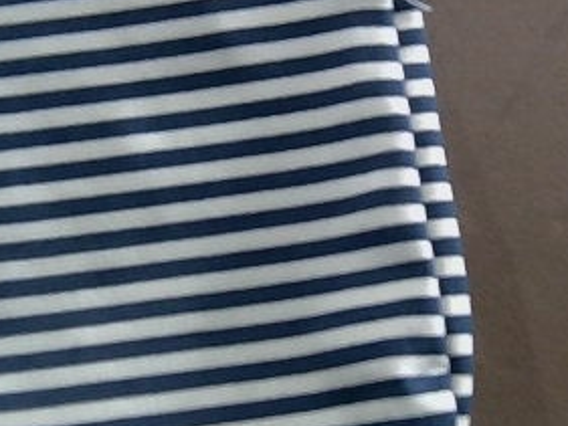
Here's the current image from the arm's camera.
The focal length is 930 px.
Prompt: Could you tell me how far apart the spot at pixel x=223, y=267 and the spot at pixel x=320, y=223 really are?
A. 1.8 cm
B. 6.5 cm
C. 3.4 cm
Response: A

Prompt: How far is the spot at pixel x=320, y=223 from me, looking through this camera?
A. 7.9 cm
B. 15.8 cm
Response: B

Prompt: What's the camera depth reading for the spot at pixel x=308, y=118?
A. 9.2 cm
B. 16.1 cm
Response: B

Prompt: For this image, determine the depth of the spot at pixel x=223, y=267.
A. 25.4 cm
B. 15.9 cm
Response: B

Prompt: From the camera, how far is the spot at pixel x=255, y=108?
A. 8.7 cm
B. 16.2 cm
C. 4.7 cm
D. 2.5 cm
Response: B

